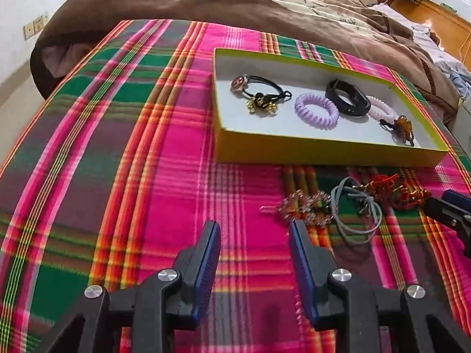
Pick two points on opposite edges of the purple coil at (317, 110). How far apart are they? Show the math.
Actual span ~ 5.1 cm
Endpoints: (295, 103), (338, 118)
Span in pixels = sqrt((338 - 295)**2 + (118 - 103)**2) = 46 px
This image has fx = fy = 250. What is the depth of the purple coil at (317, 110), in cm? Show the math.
Depth = focal length * actual span / span in pixels = 250 * 5.1 / 46 = 27.7 cm
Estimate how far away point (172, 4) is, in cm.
61.9
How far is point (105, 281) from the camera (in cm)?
11.6
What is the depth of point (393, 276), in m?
0.160
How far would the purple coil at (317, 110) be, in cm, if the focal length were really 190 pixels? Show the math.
Depth = focal length * actual span / span in pixels = 190 * 5.1 / 46 = 21.1 cm
